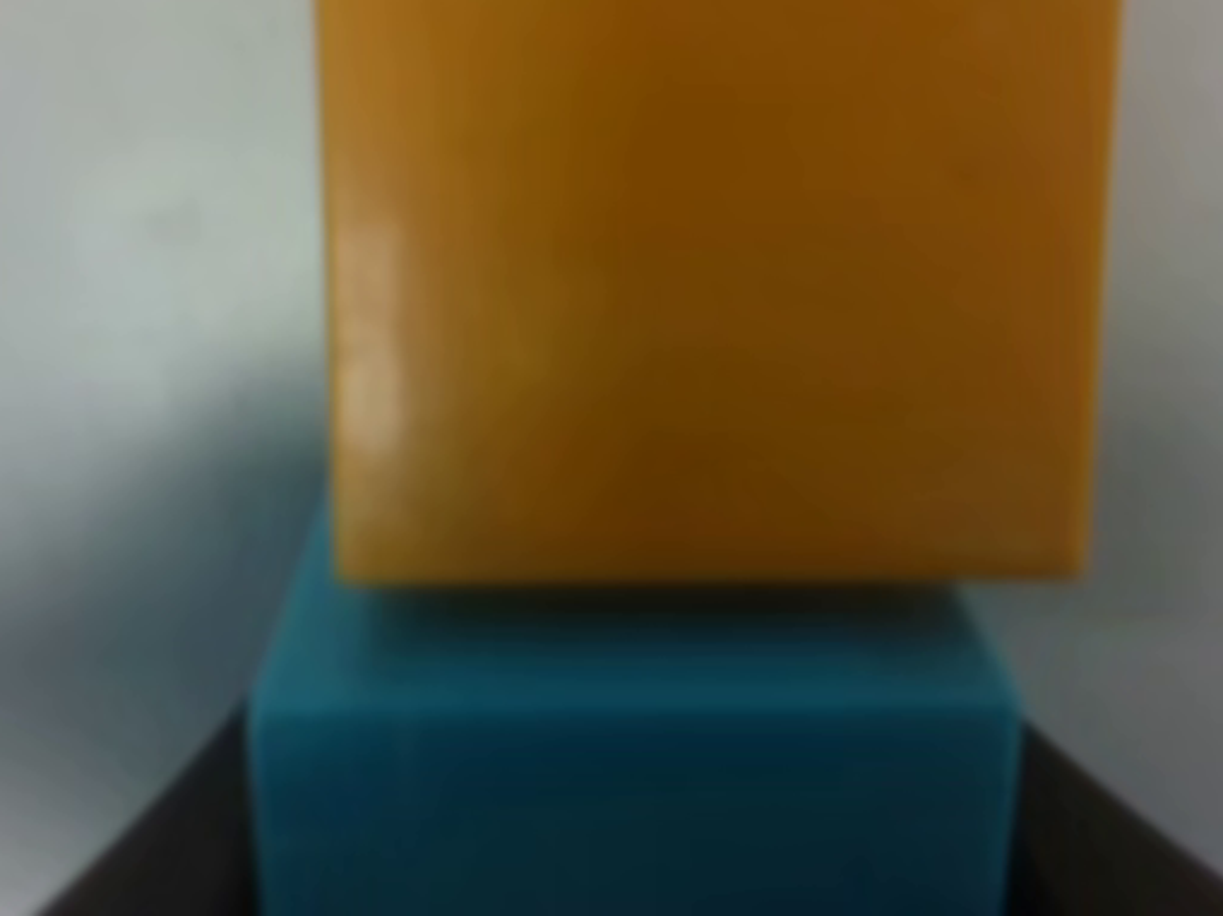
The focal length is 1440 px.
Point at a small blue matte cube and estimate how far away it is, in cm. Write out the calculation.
Position in the image: (633, 775)
Edges: (251, 717), (1017, 717)
Span in the image = 1017 - 251 = 766 px
Actual span: about 4.1 cm
Distance from the camera = focal length * actual span / span in the image = 1440 * 4.1 / 766 = 7.7 cm
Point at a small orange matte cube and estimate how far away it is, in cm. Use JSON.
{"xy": [717, 183], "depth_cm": 7.7}
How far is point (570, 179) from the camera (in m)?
0.077
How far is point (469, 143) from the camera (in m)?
0.077
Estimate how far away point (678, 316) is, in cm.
7.8
